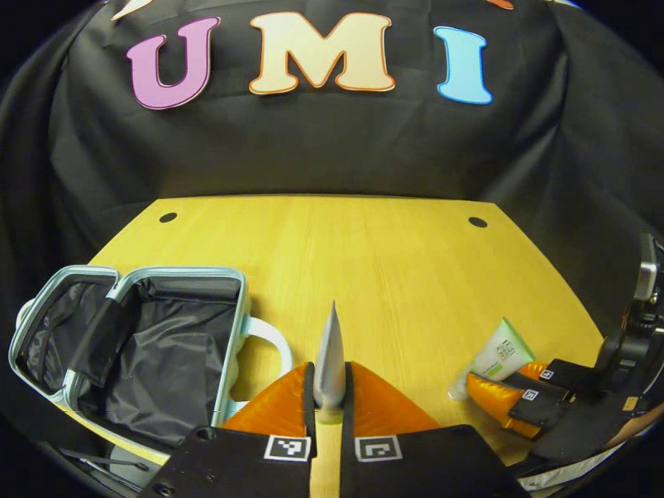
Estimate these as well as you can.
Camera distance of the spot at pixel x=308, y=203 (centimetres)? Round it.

70

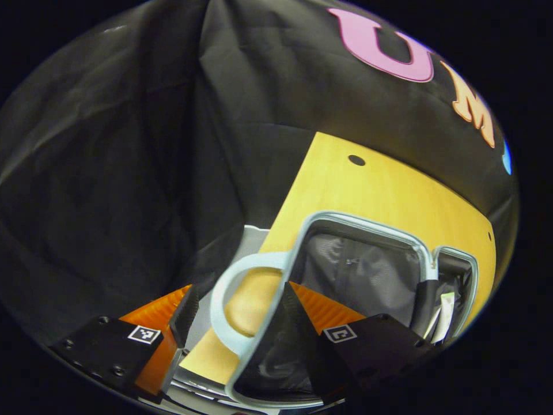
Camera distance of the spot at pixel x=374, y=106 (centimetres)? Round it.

41

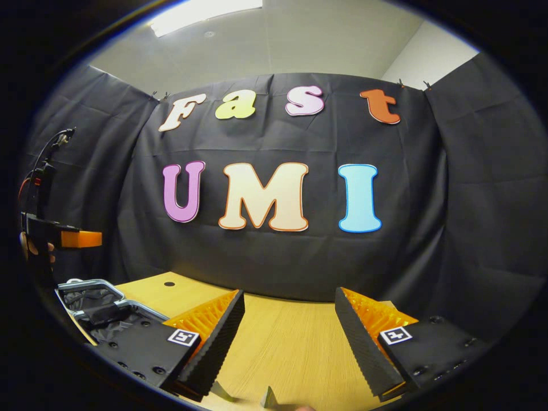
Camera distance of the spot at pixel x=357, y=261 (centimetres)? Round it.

62

